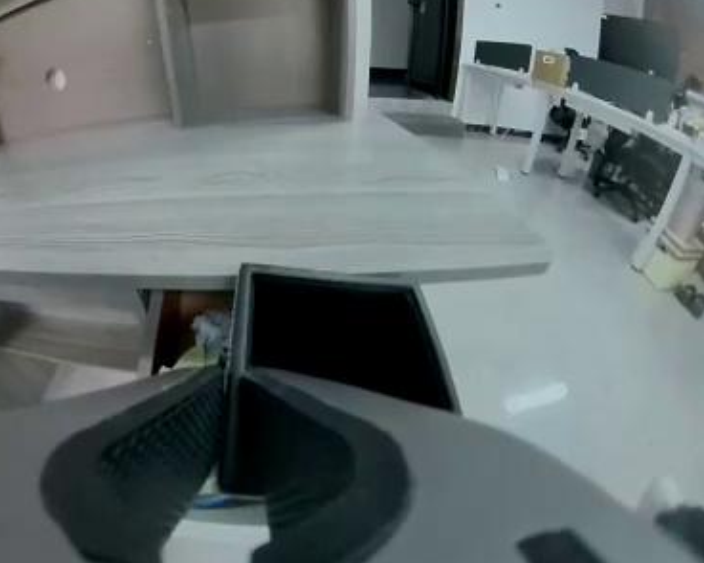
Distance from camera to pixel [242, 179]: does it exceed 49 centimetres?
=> no
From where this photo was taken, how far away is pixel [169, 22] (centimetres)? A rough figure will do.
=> approx. 23 centimetres
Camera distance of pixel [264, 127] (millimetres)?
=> approx. 325 millimetres
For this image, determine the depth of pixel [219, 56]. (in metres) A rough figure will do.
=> approx. 0.35 metres
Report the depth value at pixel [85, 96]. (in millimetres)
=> approx. 303 millimetres
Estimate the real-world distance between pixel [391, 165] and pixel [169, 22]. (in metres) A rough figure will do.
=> approx. 0.35 metres
